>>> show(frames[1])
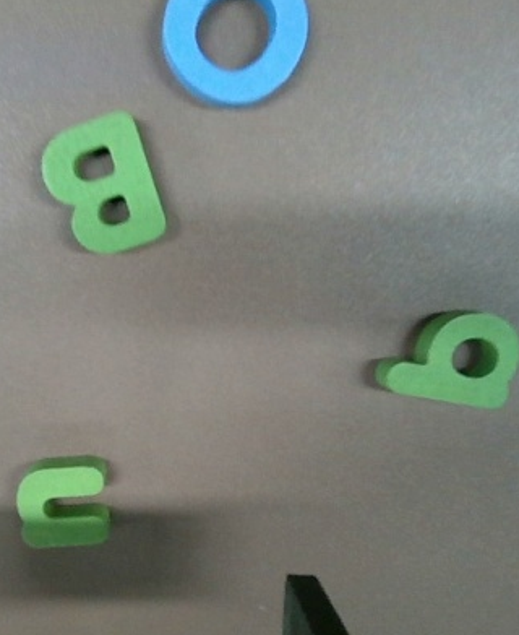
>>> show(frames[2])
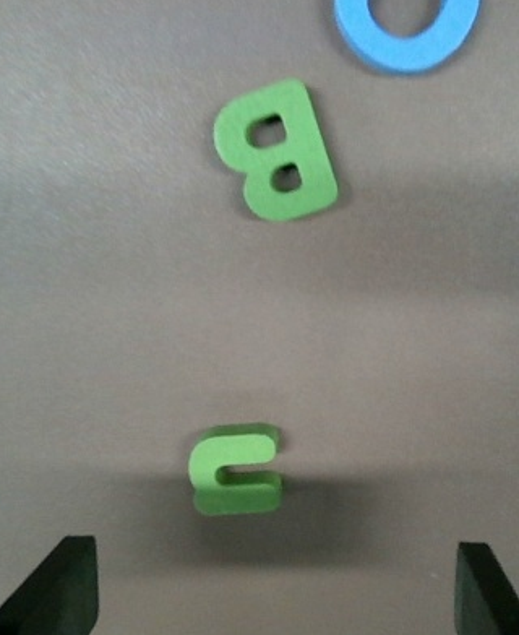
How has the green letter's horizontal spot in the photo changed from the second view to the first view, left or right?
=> left
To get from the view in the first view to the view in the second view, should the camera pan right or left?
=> left
